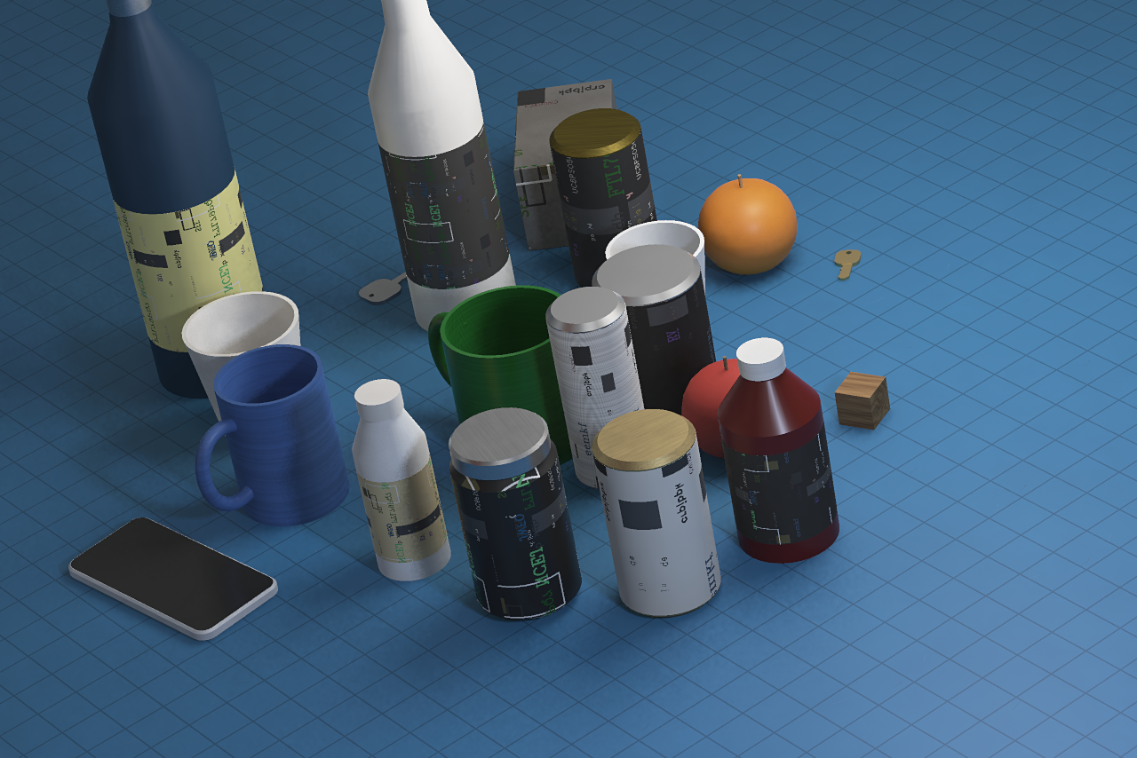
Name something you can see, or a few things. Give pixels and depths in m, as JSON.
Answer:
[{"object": "can", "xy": [600, 183], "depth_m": 2.863}]

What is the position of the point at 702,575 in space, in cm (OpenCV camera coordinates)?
(8.5, 12.5, 257.0)

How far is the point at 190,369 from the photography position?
287.8 centimetres

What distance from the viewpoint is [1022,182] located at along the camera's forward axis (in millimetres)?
2959

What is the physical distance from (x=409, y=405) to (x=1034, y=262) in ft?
1.49

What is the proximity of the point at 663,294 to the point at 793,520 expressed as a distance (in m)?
0.20

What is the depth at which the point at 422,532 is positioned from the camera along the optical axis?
264.3 cm

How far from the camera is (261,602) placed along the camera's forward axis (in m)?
2.66

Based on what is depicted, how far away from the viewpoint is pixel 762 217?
2871 millimetres

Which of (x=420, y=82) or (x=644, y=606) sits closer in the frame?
(x=644, y=606)

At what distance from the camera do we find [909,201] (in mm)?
2962

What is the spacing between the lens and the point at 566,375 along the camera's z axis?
2.67 metres

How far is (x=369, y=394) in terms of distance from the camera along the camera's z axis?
2608 mm

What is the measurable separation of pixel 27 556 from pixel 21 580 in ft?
0.09

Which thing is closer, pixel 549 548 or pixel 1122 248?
pixel 549 548

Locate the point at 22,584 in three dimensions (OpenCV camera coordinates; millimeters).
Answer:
(-368, 139, 2730)

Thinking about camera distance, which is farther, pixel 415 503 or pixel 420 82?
pixel 420 82

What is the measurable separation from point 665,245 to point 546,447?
0.25 metres
